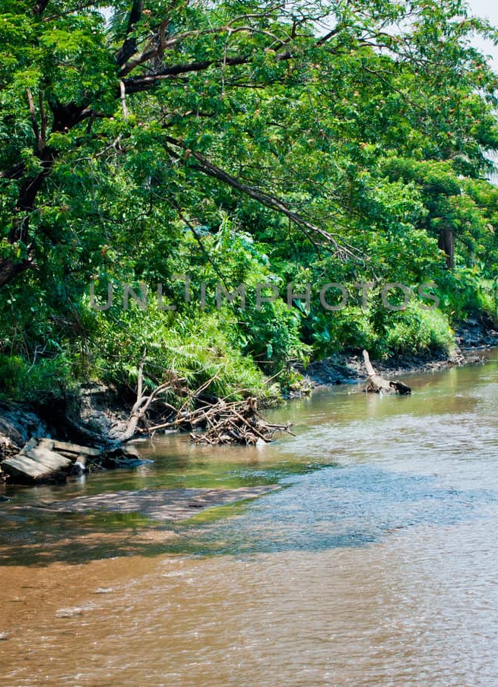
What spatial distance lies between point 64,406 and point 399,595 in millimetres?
9800

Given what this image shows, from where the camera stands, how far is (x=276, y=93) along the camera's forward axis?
44.6 feet

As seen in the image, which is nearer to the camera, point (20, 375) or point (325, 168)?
point (325, 168)

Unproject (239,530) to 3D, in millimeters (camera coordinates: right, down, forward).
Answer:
(-112, 2342, 12878)

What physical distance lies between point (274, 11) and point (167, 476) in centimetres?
756

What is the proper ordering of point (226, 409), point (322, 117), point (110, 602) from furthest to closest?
point (226, 409) → point (322, 117) → point (110, 602)

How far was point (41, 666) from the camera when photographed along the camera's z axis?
28.0 ft

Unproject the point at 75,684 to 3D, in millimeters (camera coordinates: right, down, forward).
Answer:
(-1358, 2669, 8142)

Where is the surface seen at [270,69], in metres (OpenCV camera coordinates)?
(0.28, -3.57, 13.10)

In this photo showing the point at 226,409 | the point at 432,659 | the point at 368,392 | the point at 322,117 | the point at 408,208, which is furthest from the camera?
the point at 368,392

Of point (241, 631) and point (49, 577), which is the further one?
point (49, 577)

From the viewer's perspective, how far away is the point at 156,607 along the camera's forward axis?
9965 mm

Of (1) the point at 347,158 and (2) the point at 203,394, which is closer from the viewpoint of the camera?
(1) the point at 347,158

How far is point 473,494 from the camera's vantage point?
14.5m

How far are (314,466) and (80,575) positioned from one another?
6536mm

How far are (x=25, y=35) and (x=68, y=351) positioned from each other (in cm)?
807

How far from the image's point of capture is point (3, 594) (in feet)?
34.7

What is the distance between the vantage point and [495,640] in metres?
8.85

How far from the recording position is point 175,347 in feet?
67.7

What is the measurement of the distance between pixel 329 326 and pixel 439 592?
847 centimetres

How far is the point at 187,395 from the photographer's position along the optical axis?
21176mm

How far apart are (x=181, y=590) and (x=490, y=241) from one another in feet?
117

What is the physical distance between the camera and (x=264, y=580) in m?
10.7
